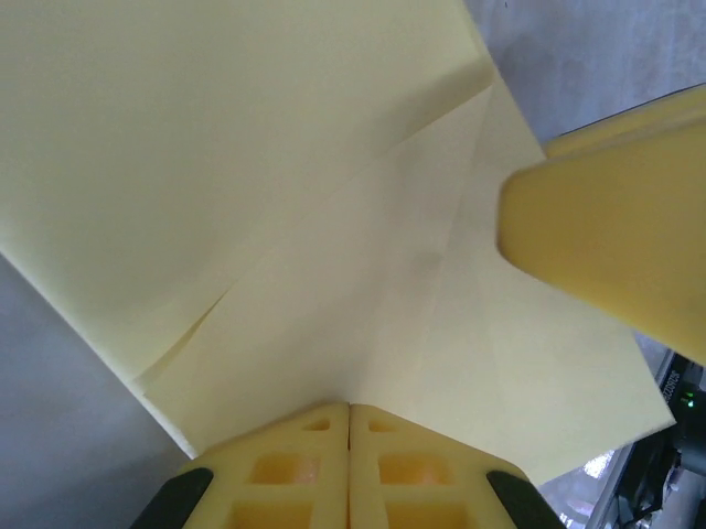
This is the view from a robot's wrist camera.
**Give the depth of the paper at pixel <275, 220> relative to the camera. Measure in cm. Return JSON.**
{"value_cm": 7.7}

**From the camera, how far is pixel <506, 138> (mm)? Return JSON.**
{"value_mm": 105}

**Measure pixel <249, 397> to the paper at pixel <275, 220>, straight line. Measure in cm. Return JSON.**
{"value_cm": 3.2}

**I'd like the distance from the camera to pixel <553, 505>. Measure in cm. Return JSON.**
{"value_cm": 20.1}

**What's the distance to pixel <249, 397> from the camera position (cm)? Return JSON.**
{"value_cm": 7.8}

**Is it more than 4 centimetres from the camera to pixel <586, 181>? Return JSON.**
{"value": true}

